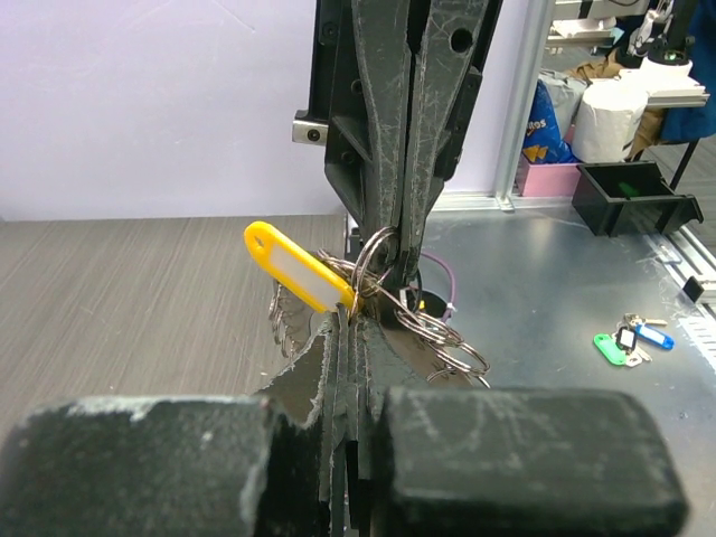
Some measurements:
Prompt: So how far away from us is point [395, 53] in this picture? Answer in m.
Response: roughly 0.145 metres

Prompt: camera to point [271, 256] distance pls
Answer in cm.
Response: roughly 15.0 centimetres

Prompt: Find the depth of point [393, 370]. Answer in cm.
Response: roughly 9.3 centimetres

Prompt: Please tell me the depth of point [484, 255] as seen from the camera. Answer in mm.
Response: roughly 716 millimetres

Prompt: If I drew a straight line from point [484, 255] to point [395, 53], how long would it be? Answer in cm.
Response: roughly 60.4 centimetres

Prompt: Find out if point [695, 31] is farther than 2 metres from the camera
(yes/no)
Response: no

